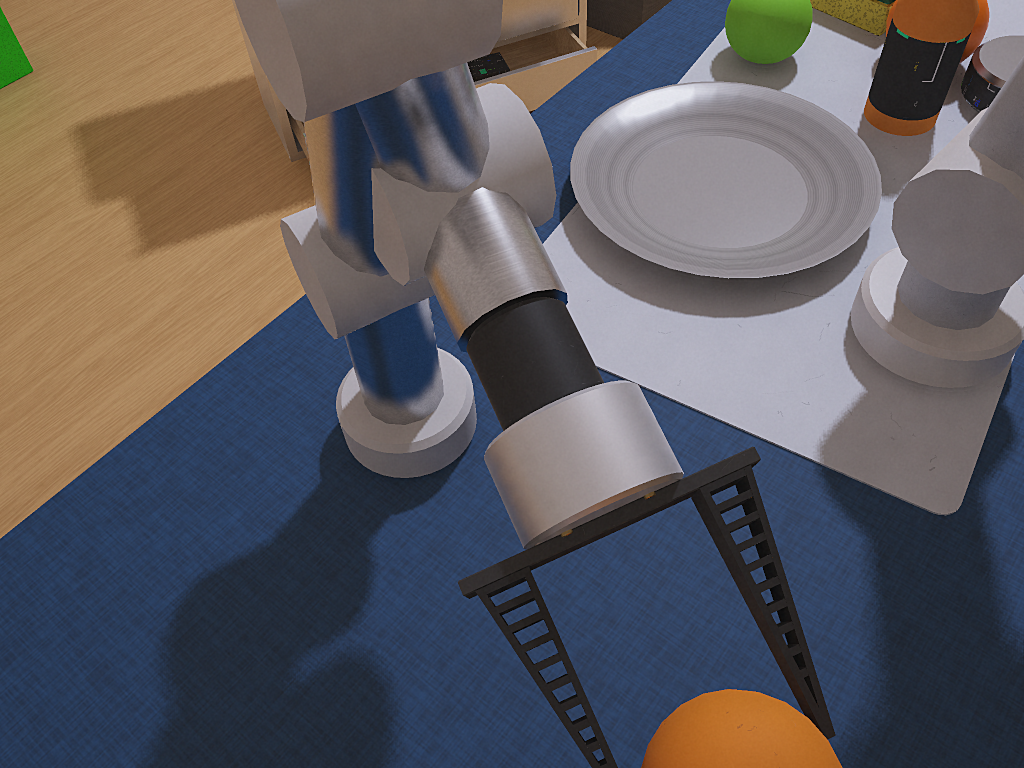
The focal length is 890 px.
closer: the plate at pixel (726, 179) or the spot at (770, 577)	The spot at (770, 577)
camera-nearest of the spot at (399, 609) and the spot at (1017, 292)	The spot at (399, 609)
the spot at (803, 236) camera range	0.65 meters
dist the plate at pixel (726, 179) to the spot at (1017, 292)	0.23 meters
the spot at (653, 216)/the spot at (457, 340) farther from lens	The spot at (653, 216)
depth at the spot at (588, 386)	0.34 meters
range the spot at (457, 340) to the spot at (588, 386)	0.06 meters
